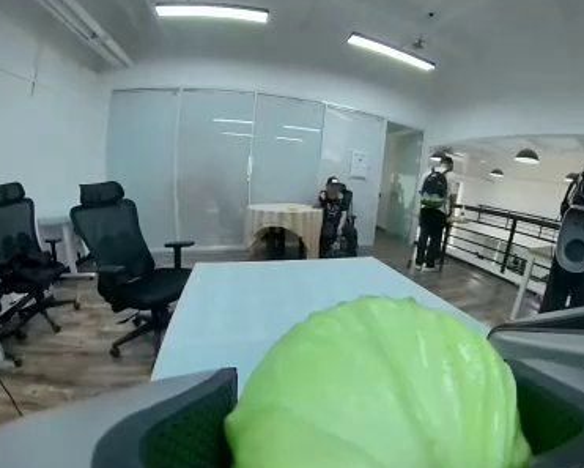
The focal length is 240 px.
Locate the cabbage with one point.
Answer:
(380,443)

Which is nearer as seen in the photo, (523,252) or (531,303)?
(531,303)

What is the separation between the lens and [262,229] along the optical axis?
286.1cm

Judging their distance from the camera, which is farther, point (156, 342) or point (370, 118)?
point (370, 118)

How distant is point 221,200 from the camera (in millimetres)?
3523

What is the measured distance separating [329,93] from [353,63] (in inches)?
26.71

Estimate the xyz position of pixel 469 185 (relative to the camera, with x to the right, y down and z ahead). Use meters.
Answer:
(3.283, -1.028, 3.634)

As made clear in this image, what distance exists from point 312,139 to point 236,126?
1.106 meters

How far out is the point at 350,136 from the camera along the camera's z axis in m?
3.675

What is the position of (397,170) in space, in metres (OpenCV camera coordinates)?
(2.096, -1.351, 4.492)

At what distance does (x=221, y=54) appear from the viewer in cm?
307.4

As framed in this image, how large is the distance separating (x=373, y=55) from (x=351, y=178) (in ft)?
7.090

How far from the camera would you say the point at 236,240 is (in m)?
3.680

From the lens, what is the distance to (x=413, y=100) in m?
3.668

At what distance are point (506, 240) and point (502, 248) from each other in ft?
0.505

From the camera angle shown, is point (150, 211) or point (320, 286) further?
point (150, 211)

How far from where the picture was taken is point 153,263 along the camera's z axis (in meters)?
1.764

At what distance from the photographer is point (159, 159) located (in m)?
3.247
